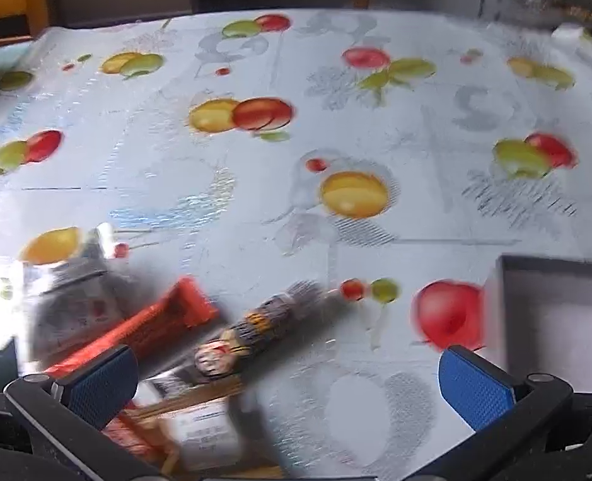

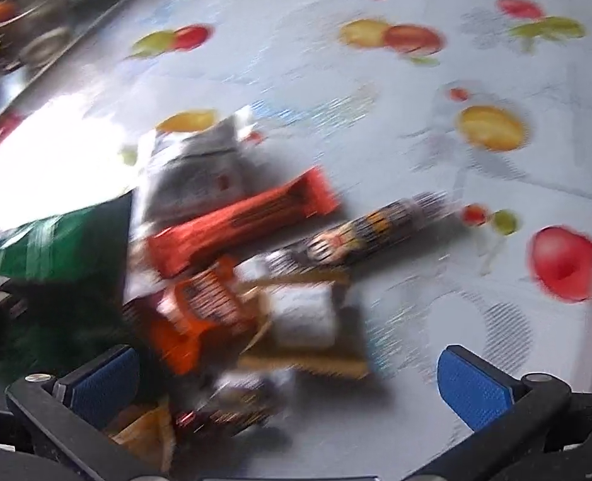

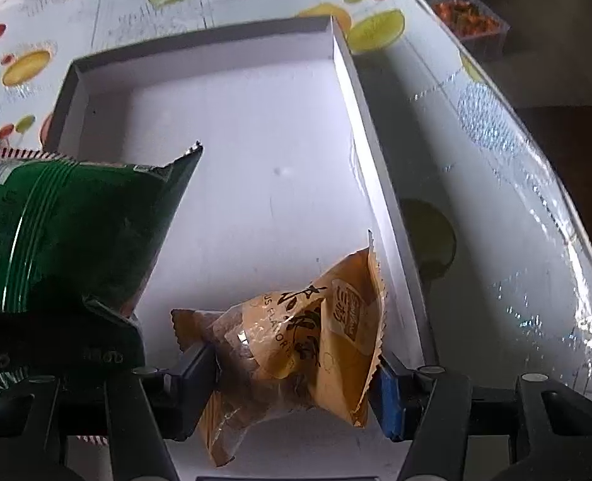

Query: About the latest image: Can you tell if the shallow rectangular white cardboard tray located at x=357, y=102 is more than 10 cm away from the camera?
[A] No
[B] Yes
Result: [B] Yes
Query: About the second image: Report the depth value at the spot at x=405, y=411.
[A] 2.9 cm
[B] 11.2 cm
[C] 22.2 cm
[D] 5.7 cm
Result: [C] 22.2 cm
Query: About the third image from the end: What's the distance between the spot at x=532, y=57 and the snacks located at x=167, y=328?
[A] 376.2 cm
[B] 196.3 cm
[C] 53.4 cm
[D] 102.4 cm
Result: [C] 53.4 cm
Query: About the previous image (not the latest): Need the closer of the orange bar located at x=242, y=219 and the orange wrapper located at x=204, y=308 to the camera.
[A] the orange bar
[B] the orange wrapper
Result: [B] the orange wrapper
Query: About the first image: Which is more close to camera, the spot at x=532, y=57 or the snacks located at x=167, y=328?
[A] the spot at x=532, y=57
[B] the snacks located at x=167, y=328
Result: [B] the snacks located at x=167, y=328
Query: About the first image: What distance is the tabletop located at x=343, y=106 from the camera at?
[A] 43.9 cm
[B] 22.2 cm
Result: [A] 43.9 cm
